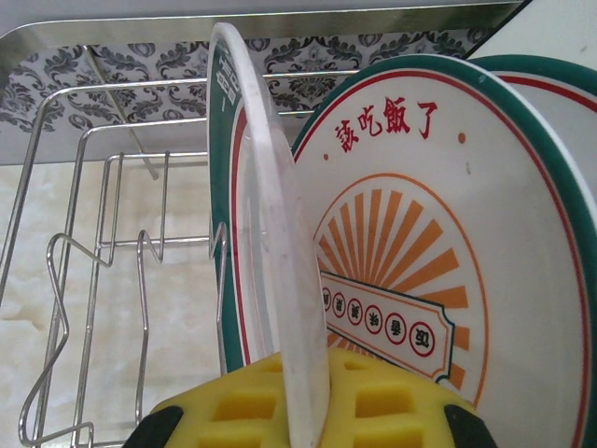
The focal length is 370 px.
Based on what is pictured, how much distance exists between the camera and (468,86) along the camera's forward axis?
10.0 cm

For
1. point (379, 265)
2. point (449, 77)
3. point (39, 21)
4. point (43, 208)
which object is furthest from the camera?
point (43, 208)

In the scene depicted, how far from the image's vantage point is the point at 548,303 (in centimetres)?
8.1

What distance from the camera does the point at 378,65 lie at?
0.136 meters

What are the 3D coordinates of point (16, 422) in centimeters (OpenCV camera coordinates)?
(-16.4, 11.3, 21.1)

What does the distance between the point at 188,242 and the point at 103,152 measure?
0.092 meters

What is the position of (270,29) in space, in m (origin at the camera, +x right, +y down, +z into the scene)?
(-0.014, -0.100, 0.183)

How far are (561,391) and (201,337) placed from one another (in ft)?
0.640

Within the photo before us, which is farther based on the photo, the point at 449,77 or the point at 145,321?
the point at 145,321

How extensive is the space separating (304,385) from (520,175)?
0.070 metres

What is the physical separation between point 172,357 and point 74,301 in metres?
0.075

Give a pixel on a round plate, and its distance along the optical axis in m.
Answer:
(271, 234), 0.063 m

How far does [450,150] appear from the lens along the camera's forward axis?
0.113 metres

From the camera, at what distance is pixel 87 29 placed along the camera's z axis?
0.574 feet

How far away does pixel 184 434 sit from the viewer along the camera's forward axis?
5.6 cm

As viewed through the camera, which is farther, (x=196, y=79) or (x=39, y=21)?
(x=196, y=79)

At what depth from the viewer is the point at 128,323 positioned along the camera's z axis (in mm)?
232

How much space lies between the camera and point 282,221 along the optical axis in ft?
0.205
